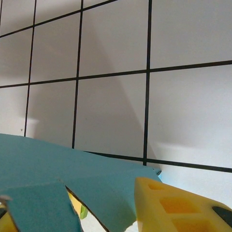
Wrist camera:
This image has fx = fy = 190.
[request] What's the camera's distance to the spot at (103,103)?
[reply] About 9in.
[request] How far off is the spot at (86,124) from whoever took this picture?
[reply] About 10in.
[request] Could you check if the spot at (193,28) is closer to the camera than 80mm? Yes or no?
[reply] No.
